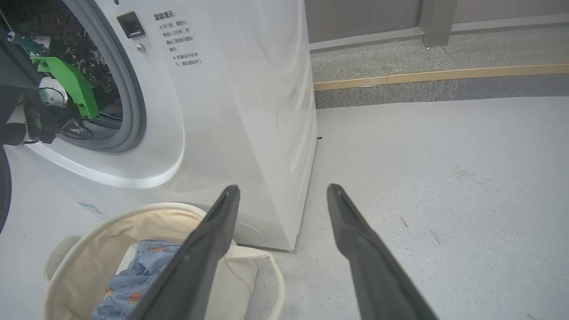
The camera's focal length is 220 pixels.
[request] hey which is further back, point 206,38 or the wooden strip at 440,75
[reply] The wooden strip at 440,75
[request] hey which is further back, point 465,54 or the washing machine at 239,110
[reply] Point 465,54
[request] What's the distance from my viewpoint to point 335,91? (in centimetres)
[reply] 87.7 centimetres
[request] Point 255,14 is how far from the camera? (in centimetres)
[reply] 26.8 centimetres
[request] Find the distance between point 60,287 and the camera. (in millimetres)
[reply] 342 millimetres
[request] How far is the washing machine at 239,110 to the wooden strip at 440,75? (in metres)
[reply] 0.845 metres
